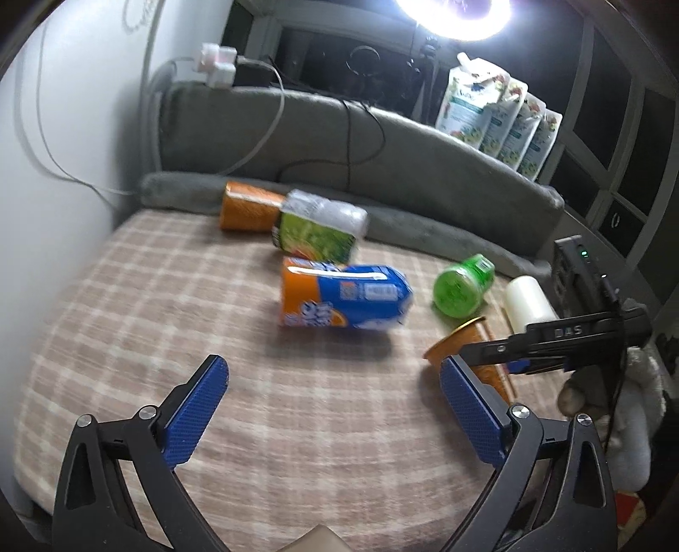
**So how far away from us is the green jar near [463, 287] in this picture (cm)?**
It's about 29.1 cm away.

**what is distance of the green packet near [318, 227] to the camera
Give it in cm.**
Estimated at 28.2 cm.

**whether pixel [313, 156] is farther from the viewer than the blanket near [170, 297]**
yes

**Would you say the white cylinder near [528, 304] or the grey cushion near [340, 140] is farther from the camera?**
The grey cushion, by depth.

